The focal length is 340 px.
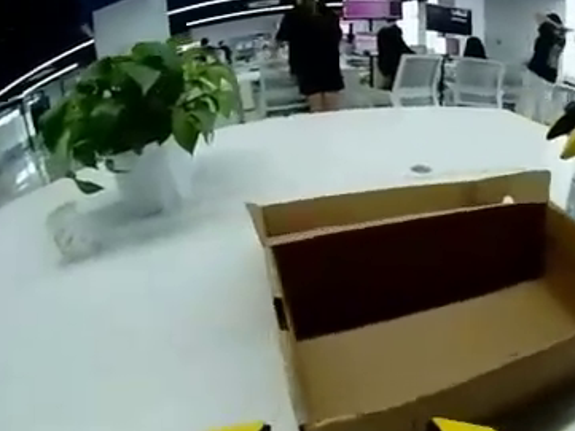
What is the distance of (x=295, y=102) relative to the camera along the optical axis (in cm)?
314.7

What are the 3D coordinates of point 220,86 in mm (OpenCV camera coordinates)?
(-123, -228, 558)

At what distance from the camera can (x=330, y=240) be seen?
0.261 meters

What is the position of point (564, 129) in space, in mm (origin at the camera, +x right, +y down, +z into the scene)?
(334, -129, 309)

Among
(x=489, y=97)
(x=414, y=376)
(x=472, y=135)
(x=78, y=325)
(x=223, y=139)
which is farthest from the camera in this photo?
(x=489, y=97)

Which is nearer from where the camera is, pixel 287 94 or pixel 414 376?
pixel 414 376

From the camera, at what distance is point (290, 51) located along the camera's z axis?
2680mm

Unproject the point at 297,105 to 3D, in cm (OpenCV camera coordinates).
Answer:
(6.0, -106.6, 315.1)

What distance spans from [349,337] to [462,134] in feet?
2.382

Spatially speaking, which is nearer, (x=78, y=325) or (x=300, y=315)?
(x=300, y=315)

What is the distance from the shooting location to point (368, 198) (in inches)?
16.50

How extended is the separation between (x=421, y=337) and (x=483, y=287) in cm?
10.0

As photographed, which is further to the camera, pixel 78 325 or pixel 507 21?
pixel 507 21

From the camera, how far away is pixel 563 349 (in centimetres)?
13.6

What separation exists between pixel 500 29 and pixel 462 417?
7.161 meters

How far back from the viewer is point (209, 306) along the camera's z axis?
1.123 ft

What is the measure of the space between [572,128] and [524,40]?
6366 mm

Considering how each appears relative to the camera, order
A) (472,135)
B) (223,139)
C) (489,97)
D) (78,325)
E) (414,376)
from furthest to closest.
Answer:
(489,97) → (223,139) → (472,135) → (78,325) → (414,376)

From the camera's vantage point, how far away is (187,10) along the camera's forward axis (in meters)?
5.316

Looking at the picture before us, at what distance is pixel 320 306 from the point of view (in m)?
0.279

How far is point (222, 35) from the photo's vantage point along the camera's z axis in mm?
5766

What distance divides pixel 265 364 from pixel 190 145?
316 millimetres

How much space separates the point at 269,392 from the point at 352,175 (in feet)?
1.397
